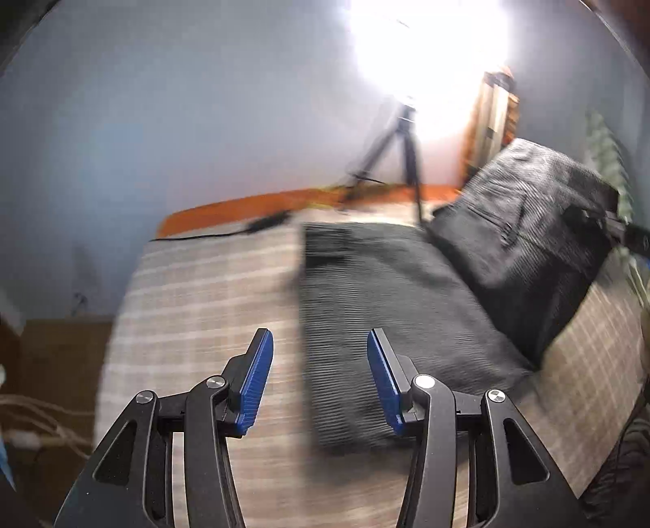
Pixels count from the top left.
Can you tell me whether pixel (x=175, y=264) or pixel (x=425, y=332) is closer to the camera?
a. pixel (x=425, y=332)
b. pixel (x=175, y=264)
a.
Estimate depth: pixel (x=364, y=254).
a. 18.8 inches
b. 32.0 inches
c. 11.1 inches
c.
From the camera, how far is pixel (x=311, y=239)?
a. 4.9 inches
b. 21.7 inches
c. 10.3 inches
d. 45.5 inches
c.
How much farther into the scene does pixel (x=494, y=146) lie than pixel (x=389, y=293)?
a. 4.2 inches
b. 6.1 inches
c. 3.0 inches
a.
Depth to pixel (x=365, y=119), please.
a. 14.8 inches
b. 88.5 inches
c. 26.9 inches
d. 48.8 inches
a.
